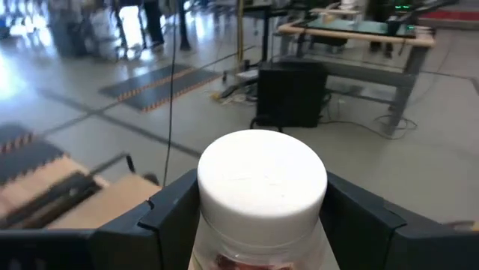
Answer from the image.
the white cap real width	0.045 m
